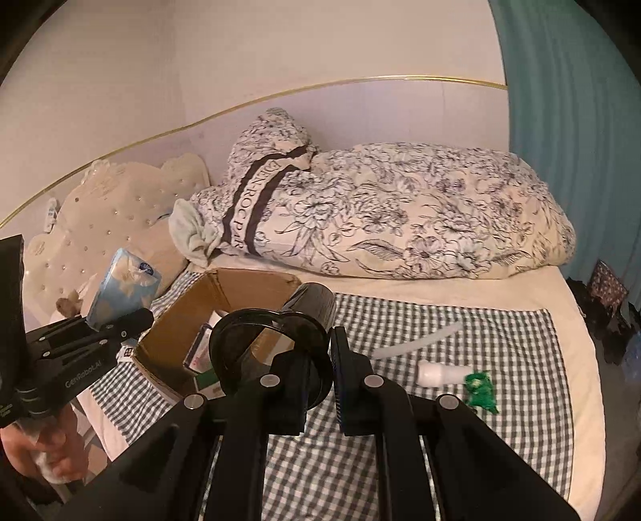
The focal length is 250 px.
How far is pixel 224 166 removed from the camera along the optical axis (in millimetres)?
1590

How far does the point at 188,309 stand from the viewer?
0.448 meters

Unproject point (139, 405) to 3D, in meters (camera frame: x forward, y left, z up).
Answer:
(0.367, 0.393, -0.296)

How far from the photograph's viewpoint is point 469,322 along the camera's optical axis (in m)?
0.433

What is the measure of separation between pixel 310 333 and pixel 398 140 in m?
1.230

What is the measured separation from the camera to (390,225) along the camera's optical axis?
1.904ft

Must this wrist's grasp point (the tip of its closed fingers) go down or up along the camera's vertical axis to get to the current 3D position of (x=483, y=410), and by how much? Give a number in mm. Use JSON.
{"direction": "down", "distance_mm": 193}

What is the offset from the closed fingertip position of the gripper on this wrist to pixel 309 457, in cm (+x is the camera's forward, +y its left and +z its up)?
(16.2, 1.7, -24.5)

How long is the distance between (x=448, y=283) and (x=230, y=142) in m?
1.572

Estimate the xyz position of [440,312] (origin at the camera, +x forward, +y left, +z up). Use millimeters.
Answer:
(478, -256, -92)

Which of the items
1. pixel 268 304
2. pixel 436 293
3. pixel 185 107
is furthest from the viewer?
pixel 185 107

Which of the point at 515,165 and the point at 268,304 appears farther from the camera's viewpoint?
the point at 515,165

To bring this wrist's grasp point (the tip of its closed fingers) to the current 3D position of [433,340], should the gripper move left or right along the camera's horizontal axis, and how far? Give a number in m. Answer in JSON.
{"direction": "right", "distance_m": 0.217}

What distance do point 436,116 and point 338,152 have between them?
539 millimetres

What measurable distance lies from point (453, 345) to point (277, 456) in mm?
370

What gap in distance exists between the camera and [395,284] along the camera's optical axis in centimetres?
59.3

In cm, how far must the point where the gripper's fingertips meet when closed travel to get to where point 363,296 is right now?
45.9

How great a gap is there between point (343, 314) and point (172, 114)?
1888 millimetres

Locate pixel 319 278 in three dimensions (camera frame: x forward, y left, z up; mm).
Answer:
(670, 3, -25)

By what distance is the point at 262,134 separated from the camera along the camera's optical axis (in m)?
0.896

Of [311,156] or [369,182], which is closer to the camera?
[369,182]

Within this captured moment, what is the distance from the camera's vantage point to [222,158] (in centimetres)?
154.9

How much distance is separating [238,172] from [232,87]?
97.9cm

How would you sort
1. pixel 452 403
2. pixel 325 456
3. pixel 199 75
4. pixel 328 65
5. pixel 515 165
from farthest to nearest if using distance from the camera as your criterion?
pixel 199 75 → pixel 328 65 → pixel 515 165 → pixel 325 456 → pixel 452 403

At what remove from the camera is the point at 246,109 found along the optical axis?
1.261m

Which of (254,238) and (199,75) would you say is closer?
(254,238)

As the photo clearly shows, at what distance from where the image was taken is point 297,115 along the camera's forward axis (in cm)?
117.8
